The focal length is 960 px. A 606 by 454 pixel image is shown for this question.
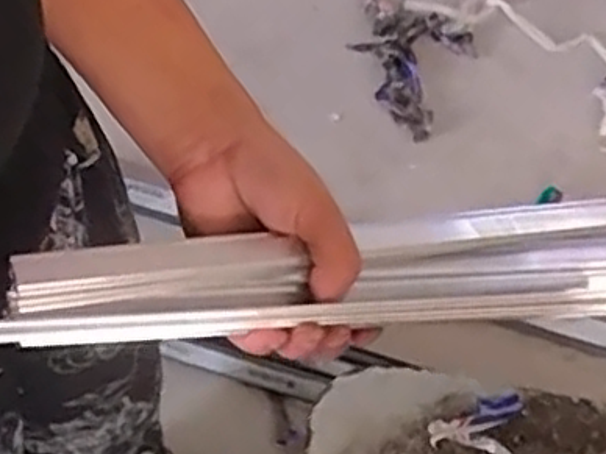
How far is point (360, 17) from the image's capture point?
74.07 inches

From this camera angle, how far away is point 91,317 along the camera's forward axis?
45.7 centimetres

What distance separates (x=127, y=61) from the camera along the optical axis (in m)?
0.482

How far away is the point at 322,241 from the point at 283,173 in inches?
1.55

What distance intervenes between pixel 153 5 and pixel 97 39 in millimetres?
33

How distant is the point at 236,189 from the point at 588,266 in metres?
0.206

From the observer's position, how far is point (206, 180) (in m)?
0.482

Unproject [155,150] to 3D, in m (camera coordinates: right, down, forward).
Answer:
(-0.075, -0.039, 0.487)

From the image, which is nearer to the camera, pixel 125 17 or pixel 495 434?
pixel 125 17

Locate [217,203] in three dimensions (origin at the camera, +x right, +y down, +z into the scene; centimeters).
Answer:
(-4.3, -1.2, 48.2)

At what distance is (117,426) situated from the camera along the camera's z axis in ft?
2.934

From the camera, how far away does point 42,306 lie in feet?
1.447

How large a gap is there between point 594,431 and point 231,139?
0.953ft

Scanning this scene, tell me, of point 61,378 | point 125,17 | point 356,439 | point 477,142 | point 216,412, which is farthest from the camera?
point 477,142

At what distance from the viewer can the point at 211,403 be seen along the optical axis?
1472 millimetres

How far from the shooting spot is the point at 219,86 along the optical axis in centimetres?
49.2

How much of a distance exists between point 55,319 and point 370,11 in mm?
1521

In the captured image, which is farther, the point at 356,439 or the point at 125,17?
the point at 356,439

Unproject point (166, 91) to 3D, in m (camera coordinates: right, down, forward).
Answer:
(-0.069, -0.069, 0.485)

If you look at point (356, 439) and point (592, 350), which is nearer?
point (356, 439)

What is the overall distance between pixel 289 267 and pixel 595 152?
1393 mm

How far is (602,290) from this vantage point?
1.794 ft

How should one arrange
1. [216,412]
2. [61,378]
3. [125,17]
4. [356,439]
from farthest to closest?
[216,412], [61,378], [356,439], [125,17]
